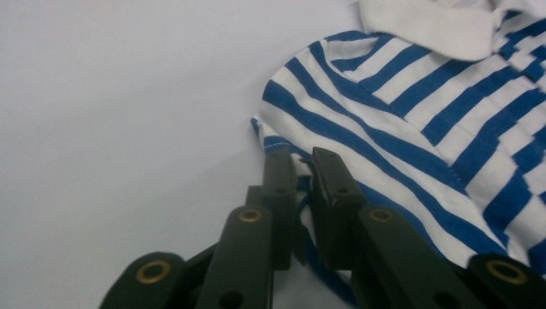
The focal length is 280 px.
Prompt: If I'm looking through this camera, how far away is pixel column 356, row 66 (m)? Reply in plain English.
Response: The z-distance from the camera to pixel column 356, row 66 is 0.139 metres.

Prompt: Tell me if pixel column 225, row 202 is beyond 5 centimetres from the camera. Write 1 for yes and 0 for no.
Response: 1

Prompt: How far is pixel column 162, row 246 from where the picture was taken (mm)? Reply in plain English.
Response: Pixel column 162, row 246 sits 97 millimetres from the camera.

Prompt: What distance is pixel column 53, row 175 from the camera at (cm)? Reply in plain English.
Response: Pixel column 53, row 175 lies at roughly 10.3 centimetres from the camera.

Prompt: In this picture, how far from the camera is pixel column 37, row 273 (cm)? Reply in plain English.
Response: The camera is separated from pixel column 37, row 273 by 8.8 centimetres.

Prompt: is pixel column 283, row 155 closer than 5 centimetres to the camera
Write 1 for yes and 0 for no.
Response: 0

